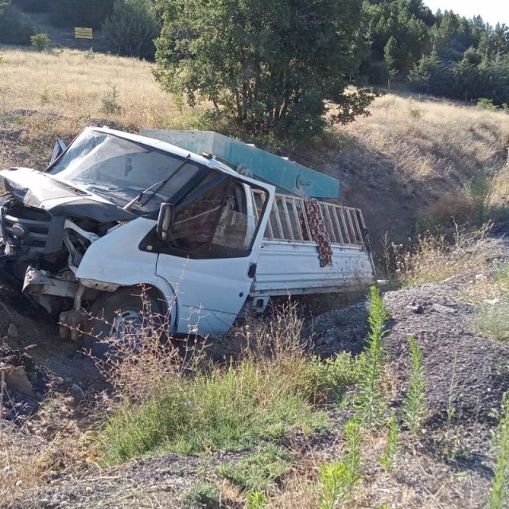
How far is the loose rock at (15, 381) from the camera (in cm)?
567.2
